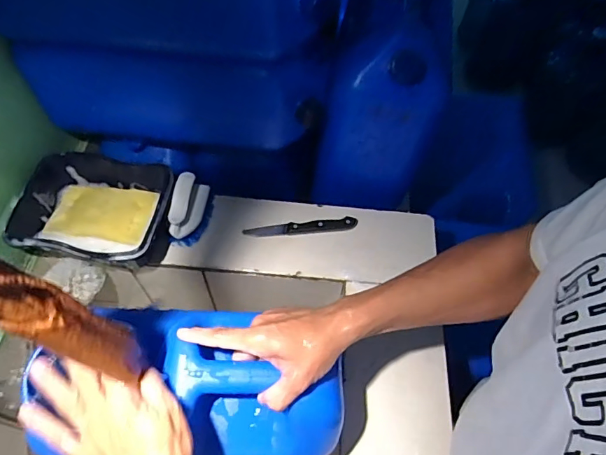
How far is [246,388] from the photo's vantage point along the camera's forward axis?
1.437 feet

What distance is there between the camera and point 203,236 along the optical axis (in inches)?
28.04

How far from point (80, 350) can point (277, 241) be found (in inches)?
16.36

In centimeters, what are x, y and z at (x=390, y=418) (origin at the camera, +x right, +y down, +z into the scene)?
(11.3, 24.7, 58.1)

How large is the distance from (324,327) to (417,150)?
0.374 meters

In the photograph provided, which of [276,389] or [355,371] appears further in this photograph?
[355,371]

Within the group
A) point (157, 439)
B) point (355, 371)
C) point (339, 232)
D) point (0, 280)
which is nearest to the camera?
point (0, 280)

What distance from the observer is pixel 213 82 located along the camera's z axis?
2.004ft

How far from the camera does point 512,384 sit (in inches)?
13.93

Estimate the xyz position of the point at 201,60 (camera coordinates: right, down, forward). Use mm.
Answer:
(-130, -214, 576)

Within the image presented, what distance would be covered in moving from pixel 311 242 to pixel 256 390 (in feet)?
1.022

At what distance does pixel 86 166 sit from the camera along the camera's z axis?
70.3 centimetres

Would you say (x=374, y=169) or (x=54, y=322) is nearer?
(x=54, y=322)

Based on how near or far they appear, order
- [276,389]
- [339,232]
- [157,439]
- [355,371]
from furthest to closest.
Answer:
[339,232] > [355,371] > [276,389] > [157,439]

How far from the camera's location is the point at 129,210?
2.274 ft

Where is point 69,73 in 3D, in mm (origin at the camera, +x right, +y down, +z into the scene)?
(-316, -208, 608)

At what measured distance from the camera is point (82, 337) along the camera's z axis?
12.41 inches

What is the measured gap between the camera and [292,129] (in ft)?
2.205

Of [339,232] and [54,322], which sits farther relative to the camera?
[339,232]

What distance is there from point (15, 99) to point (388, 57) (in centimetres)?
52.0

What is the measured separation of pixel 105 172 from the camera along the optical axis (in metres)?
0.709

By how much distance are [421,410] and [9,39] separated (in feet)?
2.309

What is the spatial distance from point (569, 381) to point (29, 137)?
0.750 m
